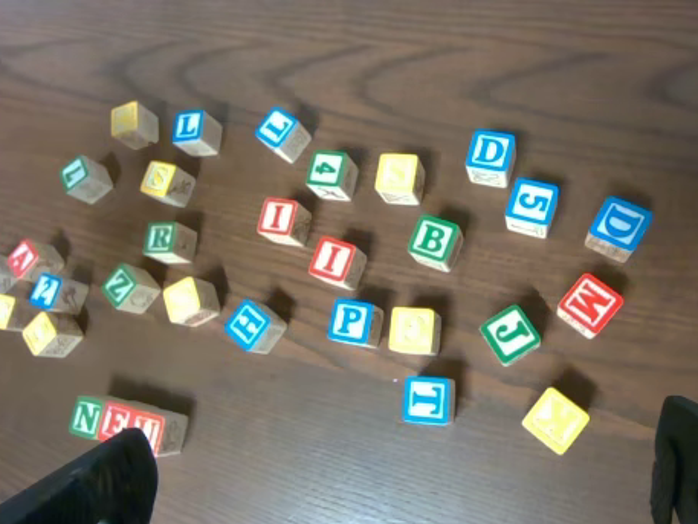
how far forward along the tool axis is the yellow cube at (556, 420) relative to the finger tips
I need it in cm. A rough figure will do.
17 cm
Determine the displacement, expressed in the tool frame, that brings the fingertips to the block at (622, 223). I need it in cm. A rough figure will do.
15 cm to the right, 3 cm down, 23 cm forward
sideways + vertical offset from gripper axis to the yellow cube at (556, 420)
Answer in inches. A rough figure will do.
4 in to the right, 5 in down
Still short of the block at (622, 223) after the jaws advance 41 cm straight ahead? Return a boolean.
false
